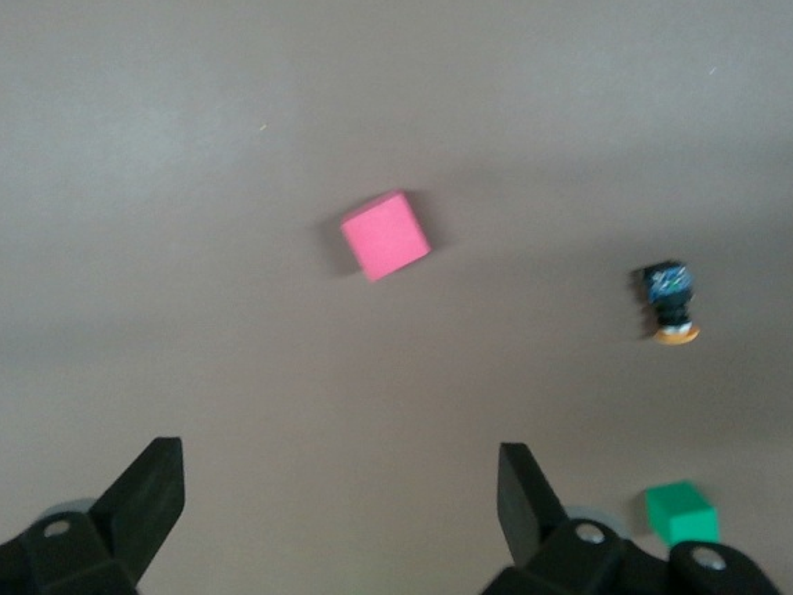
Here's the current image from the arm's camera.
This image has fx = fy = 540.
Operator: Do you know how wide the pink cube near (385, 235) is?
Robot: 6.2 centimetres
Operator: Could you tell me how far apart the green cube near (682, 515) and the pink cube near (385, 235) really are?
Robot: 43.5 centimetres
Operator: What's the distance to the green cube near (682, 515) from the camera position?
Robot: 55.9 centimetres
